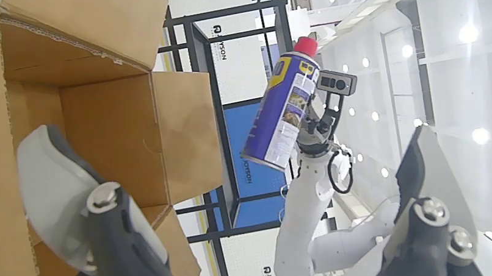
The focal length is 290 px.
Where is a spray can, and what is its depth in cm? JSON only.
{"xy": [274, 133], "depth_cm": 39.3}
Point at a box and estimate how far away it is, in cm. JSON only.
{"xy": [65, 52], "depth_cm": 30.6}
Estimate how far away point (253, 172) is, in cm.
334.9
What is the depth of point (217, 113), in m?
1.322
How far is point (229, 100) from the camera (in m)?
3.326
